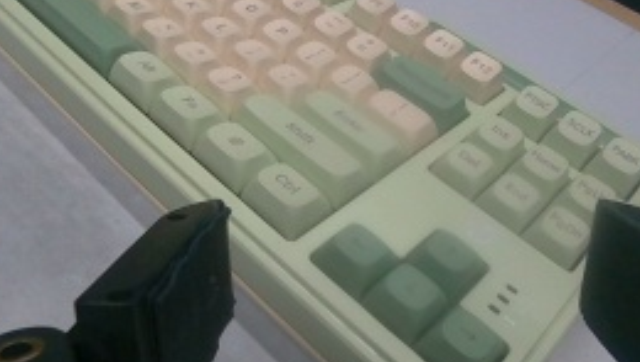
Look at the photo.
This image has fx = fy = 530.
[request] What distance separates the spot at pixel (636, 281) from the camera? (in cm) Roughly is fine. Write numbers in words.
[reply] Eight centimetres.
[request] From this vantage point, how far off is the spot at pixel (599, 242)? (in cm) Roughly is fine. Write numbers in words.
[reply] Nine centimetres.
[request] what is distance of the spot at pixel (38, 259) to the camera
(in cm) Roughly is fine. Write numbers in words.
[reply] Sixteen centimetres.
